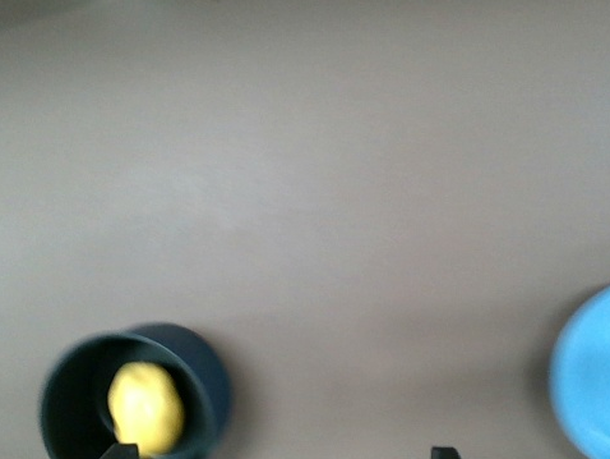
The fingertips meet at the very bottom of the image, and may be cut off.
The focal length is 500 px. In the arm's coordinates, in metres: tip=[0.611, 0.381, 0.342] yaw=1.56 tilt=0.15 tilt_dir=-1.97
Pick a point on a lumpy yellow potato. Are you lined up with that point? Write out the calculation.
Lumpy yellow potato: at (144, 400)
Spot straight below the gripper: (355, 316)
Error right in the picture ≈ -0.196 m
Error up in the picture ≈ -0.072 m
Picture right, in the arm's axes = (cos(yaw), sin(yaw)) = (cos(1.56), sin(1.56)) = (0.011, 1.000)
Picture up, in the arm's axes = (-sin(yaw), cos(yaw)) = (-1.000, 0.011)
Move = error right × picture right + error up × picture up = -0.196 × (0.011, 1.000) + (-0.072) × (-1.000, 0.011) = (0.070, -0.197) m
Goal = tip + move = (0.611, 0.381) + (0.070, -0.197) = (0.681, 0.184) m
Length of the move = √(0.070² + (-0.197)²) = 0.209 m
Lined up (within 0.02 m)? 0.209 ≥ 0.02, so no
